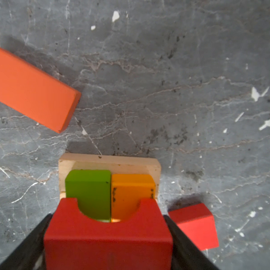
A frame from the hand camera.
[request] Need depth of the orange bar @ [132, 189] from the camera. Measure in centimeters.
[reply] 9.8 cm
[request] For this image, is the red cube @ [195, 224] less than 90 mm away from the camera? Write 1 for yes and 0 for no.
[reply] 0
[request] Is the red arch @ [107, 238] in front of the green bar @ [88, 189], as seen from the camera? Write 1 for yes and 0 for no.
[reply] 1
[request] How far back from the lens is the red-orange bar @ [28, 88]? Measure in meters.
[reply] 0.089 m
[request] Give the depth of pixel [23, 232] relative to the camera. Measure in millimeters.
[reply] 125 mm
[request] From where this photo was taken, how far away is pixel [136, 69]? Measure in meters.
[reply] 0.110 m
